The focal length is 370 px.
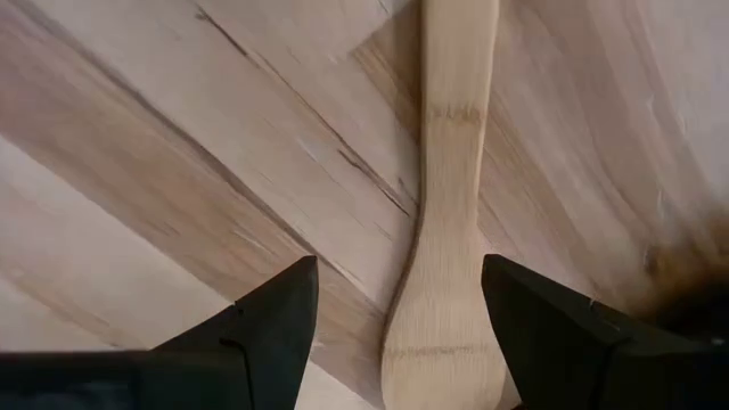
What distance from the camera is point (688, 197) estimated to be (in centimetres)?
16.2

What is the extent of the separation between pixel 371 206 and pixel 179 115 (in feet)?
0.247

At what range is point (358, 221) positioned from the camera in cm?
14.9

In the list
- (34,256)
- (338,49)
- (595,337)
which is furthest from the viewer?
(34,256)

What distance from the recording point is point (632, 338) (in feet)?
0.198

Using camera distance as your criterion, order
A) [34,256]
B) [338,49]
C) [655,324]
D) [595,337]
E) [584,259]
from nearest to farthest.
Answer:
[595,337], [338,49], [34,256], [584,259], [655,324]

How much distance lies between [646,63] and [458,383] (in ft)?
0.546

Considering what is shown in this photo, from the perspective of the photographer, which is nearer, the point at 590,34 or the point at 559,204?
the point at 590,34

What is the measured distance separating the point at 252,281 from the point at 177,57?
3.54 inches

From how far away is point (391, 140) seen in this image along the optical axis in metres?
0.135

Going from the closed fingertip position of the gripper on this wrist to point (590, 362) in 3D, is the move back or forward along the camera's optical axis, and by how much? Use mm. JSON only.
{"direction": "back", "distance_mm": 46}

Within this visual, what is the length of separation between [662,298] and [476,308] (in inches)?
3.99

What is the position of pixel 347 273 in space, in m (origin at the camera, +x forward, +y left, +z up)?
(0.160, 0.010, -0.029)

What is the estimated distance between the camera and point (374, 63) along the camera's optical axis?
12.3 centimetres

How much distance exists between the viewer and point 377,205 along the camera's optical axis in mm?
147

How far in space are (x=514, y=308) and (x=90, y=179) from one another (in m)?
0.144

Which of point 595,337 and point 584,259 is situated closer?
point 595,337

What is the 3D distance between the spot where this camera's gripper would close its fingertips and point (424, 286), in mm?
56

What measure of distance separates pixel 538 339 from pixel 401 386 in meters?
0.129

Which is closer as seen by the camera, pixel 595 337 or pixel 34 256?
pixel 595 337

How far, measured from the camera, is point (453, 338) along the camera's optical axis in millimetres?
179

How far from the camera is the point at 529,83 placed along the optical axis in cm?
13.1

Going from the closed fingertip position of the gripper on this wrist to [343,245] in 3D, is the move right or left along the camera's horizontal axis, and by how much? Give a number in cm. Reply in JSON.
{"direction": "left", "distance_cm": 2.2}

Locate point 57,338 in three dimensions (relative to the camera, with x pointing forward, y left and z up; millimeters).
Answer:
(160, 138, -58)

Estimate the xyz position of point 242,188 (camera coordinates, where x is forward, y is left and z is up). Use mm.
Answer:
(138, 48, 7)

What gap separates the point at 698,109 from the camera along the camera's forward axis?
0.143 m

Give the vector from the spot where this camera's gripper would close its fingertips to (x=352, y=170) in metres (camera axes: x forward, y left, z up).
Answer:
(0.030, 0.018, 0.032)
